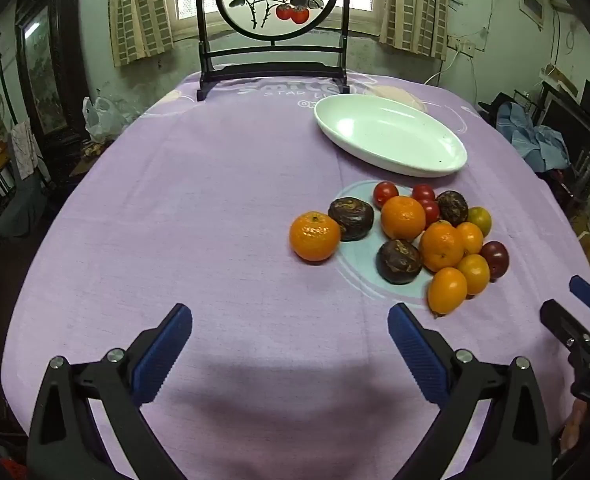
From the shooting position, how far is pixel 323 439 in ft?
0.388

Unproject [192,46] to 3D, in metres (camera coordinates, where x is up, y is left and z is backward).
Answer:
(0.951, 0.497, -0.826)

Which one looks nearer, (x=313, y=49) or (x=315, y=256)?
(x=315, y=256)

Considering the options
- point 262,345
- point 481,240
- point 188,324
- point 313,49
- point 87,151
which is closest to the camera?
point 188,324

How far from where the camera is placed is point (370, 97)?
0.399m

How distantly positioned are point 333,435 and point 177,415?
108 mm

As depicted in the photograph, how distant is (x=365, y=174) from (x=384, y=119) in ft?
0.622

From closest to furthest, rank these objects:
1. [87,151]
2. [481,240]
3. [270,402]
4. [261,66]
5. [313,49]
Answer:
1. [270,402]
2. [481,240]
3. [313,49]
4. [261,66]
5. [87,151]

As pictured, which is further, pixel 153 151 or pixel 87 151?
pixel 87 151

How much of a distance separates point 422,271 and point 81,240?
1.236 ft

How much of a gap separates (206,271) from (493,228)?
338 millimetres

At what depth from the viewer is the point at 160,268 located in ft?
0.646

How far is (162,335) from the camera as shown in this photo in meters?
0.079

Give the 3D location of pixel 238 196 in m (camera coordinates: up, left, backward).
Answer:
(0.047, 0.061, -0.256)

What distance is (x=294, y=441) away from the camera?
0.118 metres

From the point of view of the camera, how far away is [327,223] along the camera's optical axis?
19.7 cm

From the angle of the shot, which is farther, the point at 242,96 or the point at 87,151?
the point at 87,151

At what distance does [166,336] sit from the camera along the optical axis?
0.264 ft

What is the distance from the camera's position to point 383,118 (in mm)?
389

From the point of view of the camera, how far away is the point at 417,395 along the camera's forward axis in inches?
5.27

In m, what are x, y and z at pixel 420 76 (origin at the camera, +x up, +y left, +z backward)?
(0.852, -0.666, -0.930)

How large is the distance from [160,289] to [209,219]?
86 millimetres

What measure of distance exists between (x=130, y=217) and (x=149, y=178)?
0.070 meters
